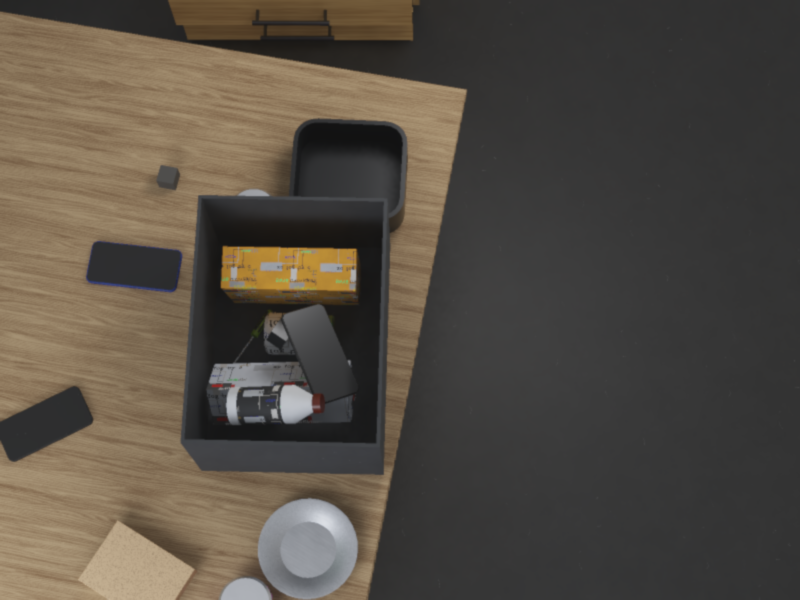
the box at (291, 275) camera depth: 2.32 m.
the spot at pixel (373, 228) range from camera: 2.41 m.
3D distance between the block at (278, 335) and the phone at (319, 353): 0.11 m.
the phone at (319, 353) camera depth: 2.26 m.
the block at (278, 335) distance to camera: 2.34 m.
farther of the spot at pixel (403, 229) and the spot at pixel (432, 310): The spot at pixel (432, 310).
